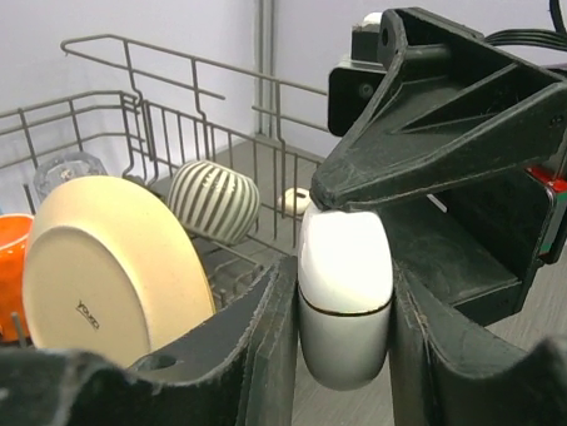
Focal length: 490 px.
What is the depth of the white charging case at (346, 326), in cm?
12.5
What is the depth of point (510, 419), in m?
0.044
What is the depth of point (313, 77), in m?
0.894
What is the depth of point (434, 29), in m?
0.189
